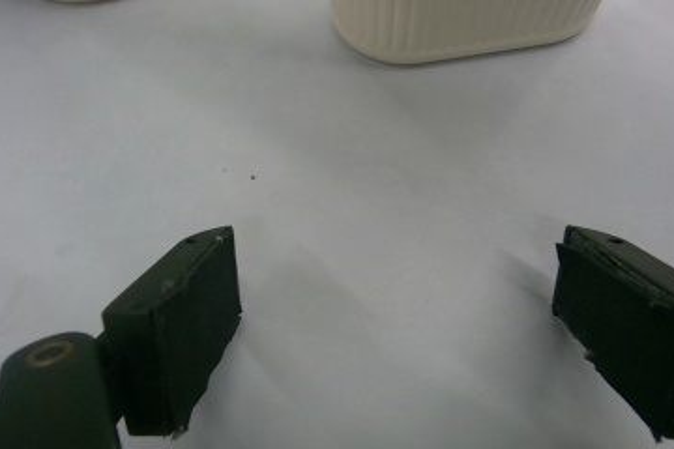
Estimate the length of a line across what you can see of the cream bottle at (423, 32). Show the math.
Real size ≈ 8.5 cm
Edges: (337, 32), (579, 32)
Size in the image = 579 - 337 = 242 px
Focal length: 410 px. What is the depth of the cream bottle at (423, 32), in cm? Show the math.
Distance from the camera = focal length * real size / size in the image = 410 * 8.5 / 242 = 14.4 cm
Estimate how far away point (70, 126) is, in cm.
13.4
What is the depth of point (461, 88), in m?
0.14
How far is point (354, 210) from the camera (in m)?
0.12
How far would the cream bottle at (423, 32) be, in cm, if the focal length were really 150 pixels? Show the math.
Distance from the camera = focal length * real size / size in the image = 150 * 8.5 / 242 = 5.3 cm
